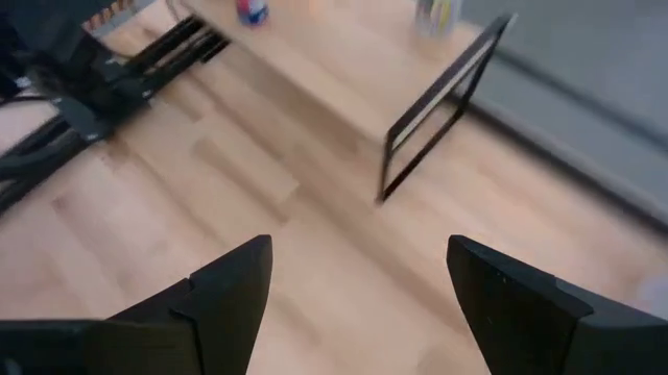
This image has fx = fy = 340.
Question: Depth of the spot at pixel (594,84) from the viewer? (Unit: cm)
Answer: ~148.4 centimeters

Question: Estimate the real-world distance between the spot at pixel (594,84) and the spot at pixel (311,263). (Unit: cm)
Answer: ~166.9 centimeters

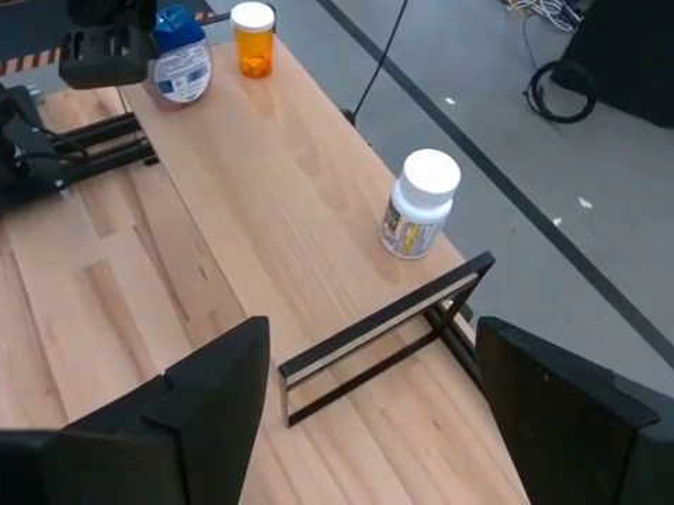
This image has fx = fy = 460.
Question: Depth of the spot at pixel (587,264) from the viewer? (Unit: cm)
Answer: ~165.3 centimeters

Question: Estimate the real-world distance between the spot at pixel (259,128) and the spot at pixel (42,230). (Unit: cm)
Answer: ~31.1 centimeters

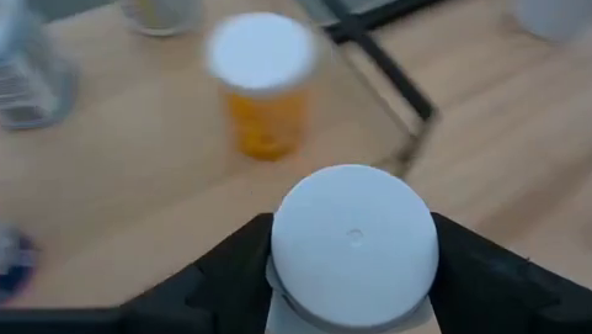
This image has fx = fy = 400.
Question: Depth of the spot at pixel (27,208) from the viewer? (Unit: cm)
Answer: ~21.0 centimeters

Question: Estimate the real-world distance between the spot at pixel (528,330) and the spot at pixel (355,238). (Unit: cm)
Answer: ~3.9 centimeters

